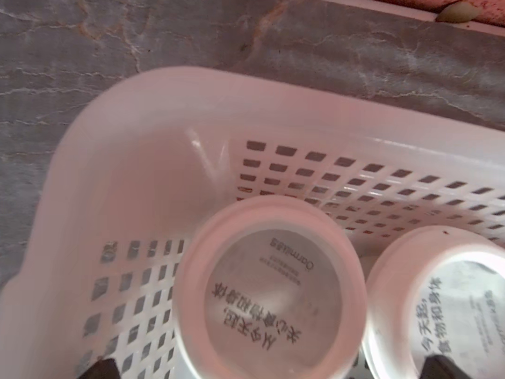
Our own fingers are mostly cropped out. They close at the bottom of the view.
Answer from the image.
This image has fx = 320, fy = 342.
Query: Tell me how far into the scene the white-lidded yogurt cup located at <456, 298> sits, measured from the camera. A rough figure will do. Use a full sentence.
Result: The white-lidded yogurt cup located at <456, 298> sits 5in from the camera.
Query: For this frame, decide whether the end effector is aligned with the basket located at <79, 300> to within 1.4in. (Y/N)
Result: N.
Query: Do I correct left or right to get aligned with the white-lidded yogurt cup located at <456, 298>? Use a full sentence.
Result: The white-lidded yogurt cup located at <456, 298> is positioned to the gripper's right.
